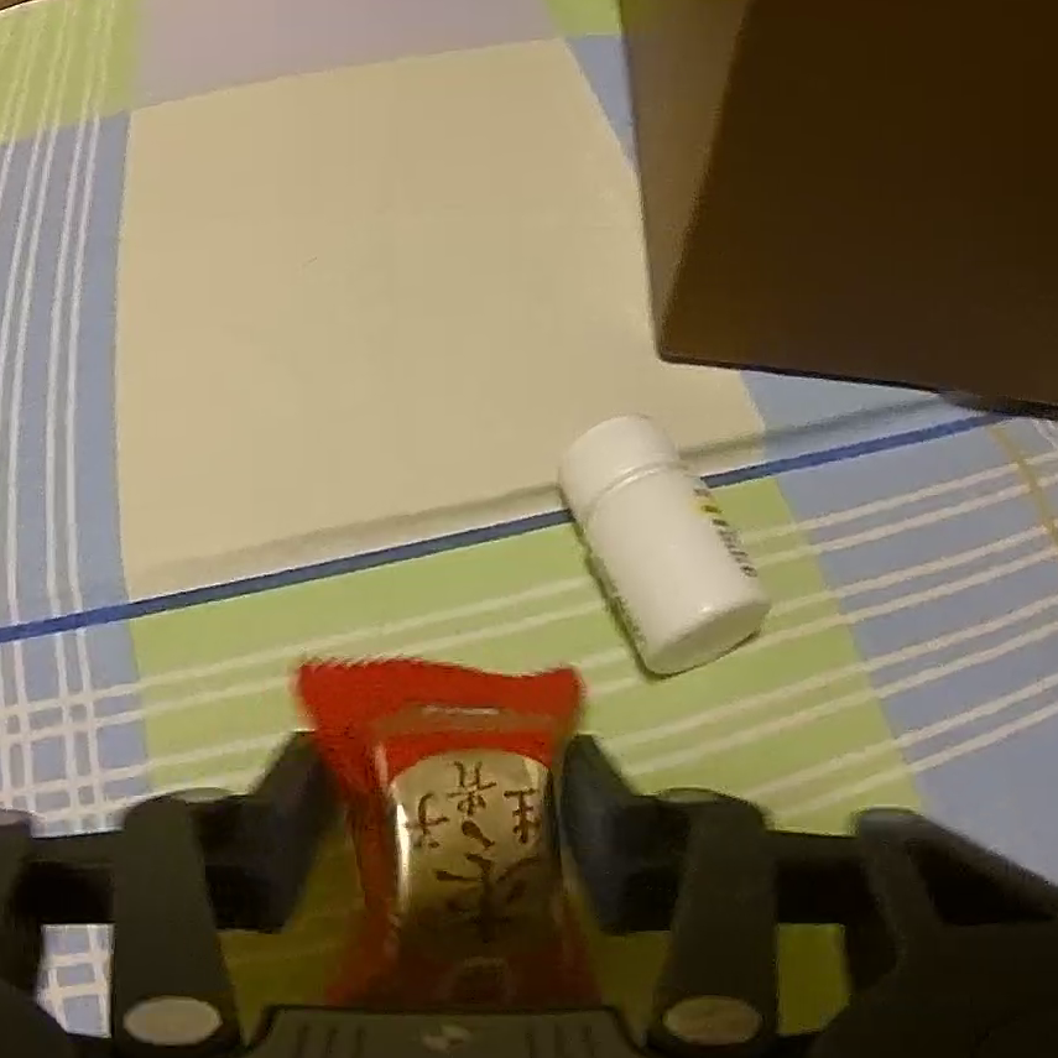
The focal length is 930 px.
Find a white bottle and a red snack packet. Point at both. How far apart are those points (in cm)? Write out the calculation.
White bottle: at (686, 592), depth ≈ 16.4 cm
Red snack packet: at (438, 754), depth ≈ 13.7 cm
Difference in the image plane ≈ 5.0 cm
Depth difference = 16.4 − 13.7 = 2.7 cm
Straight-line distance = √(difference in the image plane² + depth difference²) = √(5.0² + 2.7²) = 5.7 cm
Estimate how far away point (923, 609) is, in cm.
18.3
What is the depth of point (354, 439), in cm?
20.1
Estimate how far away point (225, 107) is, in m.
0.258
